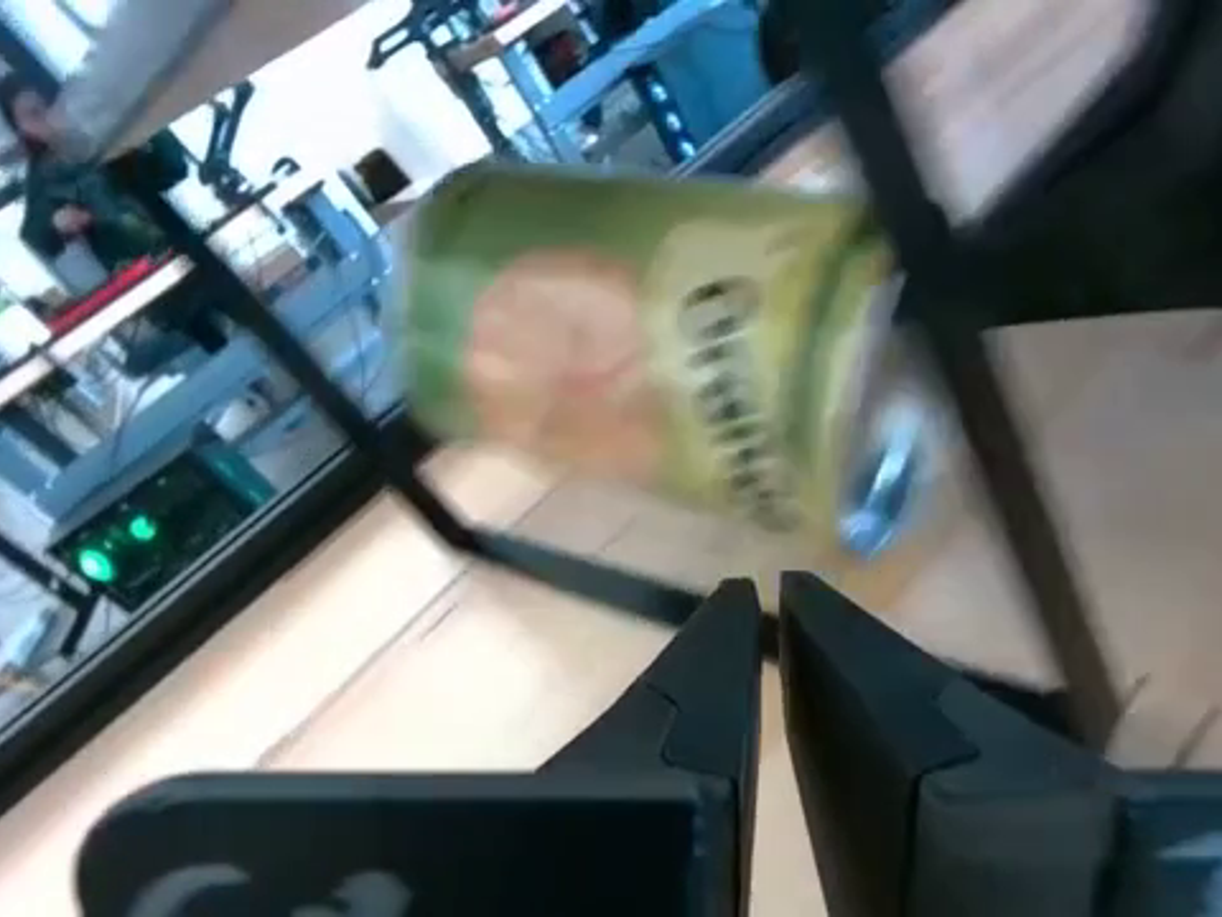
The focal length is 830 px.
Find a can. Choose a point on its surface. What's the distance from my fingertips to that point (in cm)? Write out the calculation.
Where the fingertips would meet: at (762, 611), depth ≈ 11.0 cm
Can: at (640, 329), depth ≈ 14.3 cm
Forward = object depth − fingertip depth = 14.3 − 11.0 = 3.3 cm
Right of the fingertips ≈ -1.8 cm
Down from the fingertips ≈ -4.3 cm
Straight-line distance = √(forward² + right² + down²) = √(3.3² + (-1.8)² + (-4.3)²) = 5.7 cm
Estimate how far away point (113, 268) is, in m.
2.671
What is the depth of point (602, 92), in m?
3.227
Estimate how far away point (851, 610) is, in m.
0.093
